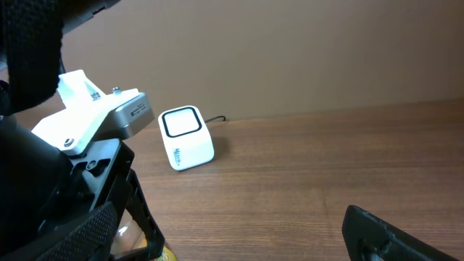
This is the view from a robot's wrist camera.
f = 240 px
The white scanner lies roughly 0.367 metres from the fingertips.
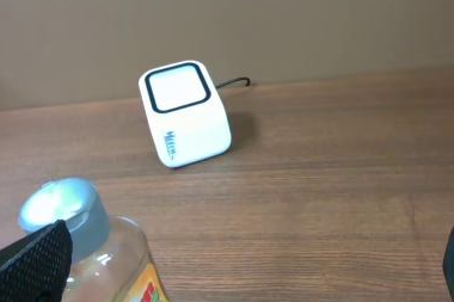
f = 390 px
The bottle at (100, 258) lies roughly 0.106 metres from the fingertips.
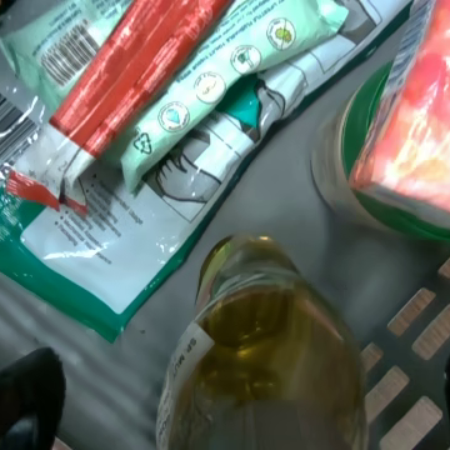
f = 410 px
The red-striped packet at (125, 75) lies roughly 0.122 metres from the fingertips.
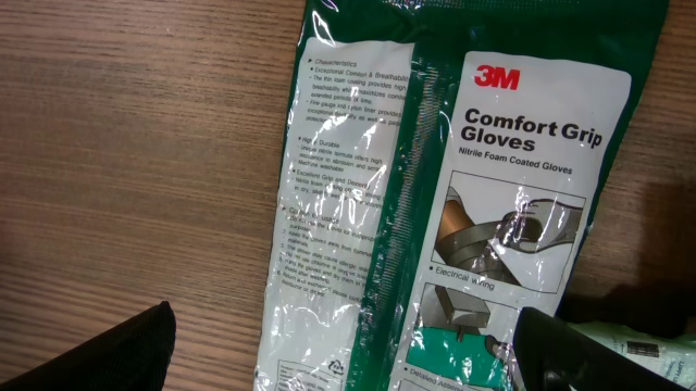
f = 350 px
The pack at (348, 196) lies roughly 0.071 metres from the fingertips.
